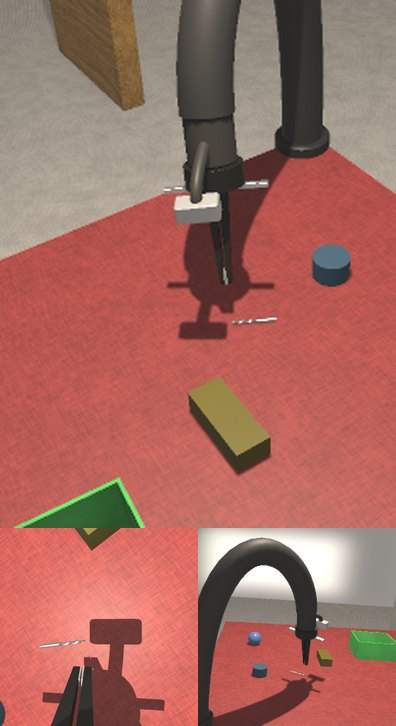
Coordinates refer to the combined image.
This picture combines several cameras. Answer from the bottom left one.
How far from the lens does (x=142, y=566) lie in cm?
18.3

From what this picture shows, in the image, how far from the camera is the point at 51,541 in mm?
190

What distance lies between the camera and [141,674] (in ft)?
0.590

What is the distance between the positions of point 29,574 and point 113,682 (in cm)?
17.2

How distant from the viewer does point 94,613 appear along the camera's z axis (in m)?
0.185

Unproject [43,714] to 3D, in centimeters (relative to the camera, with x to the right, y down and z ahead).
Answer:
(-6.9, 11.0, 18.5)

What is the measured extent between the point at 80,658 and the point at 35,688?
7.1cm

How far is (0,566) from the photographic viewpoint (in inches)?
7.61

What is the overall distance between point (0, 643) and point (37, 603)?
0.072 m

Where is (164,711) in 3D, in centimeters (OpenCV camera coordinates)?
(7.5, 9.6, 17.7)

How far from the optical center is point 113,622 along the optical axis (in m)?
0.183

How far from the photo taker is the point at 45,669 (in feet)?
0.611

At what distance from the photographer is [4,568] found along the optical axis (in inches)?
7.59

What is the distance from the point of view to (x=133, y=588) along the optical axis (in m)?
0.183

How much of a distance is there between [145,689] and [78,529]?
202 millimetres

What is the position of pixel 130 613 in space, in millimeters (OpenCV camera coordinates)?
(37, -16, 182)
